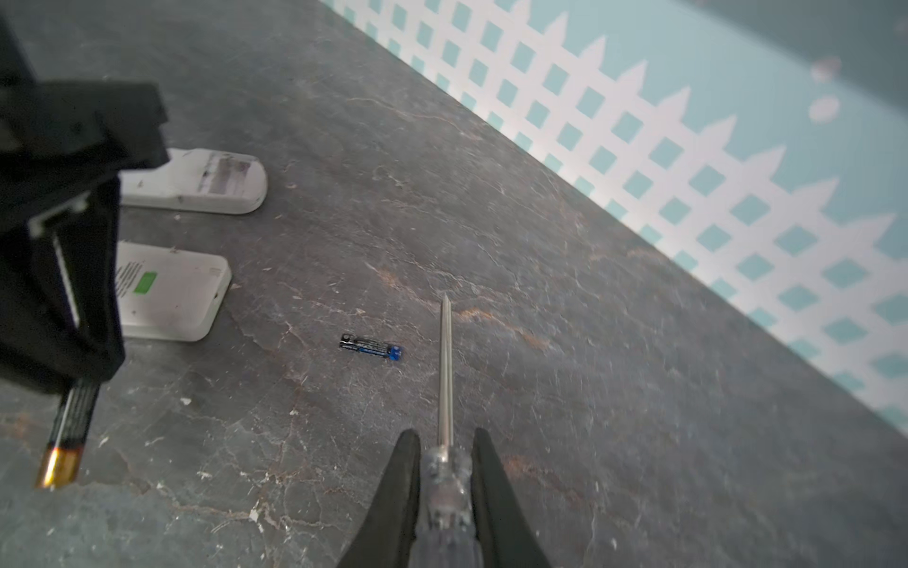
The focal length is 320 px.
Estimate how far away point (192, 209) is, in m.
0.254
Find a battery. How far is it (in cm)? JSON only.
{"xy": [357, 344], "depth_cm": 23.2}
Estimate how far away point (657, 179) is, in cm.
44.8
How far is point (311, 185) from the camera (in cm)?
31.3
